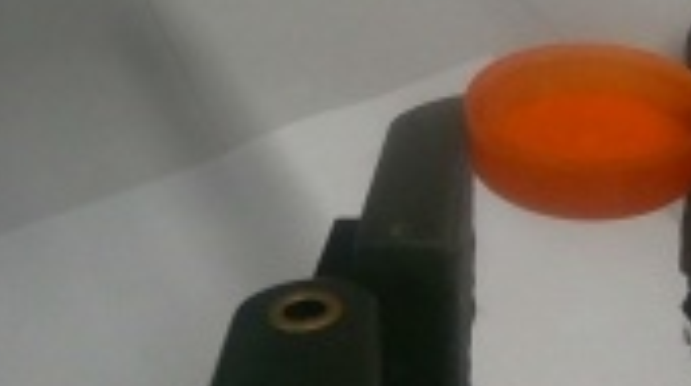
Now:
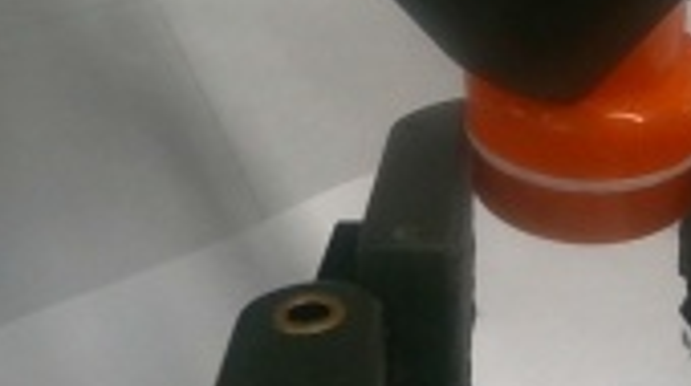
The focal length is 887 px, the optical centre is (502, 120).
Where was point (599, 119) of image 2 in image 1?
moved
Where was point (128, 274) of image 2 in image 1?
[100, 198]
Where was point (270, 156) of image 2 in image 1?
[235, 98]
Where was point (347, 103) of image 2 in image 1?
[308, 52]
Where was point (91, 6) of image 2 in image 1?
out of view
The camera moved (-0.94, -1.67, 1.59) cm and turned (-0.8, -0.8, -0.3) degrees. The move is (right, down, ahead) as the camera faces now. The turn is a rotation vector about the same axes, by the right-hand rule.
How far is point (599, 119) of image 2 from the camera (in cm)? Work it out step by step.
In image 1: it moved, so can't triangulate
Estimated depth ≈ 8.3 cm
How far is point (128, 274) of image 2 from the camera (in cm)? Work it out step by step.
In image 1: (100, 198)
Lens distortion: small
With the camera's turn undone = (100, 198) rotated by (0.8, 0.8, 0.3) degrees = (115, 183)
Shift in y = 183 − 274 = -91 px
Pixels from centre = 183 − 120 = 63 px
Depth = (focal length × move down − pixels from centre × move ahead) / shift = (887 × (-1.67) − 63 × 1.59) / (-91) = (-1481.29 − 100.17) / (-91) = -1581.46 / (-91) = 17.4 cm
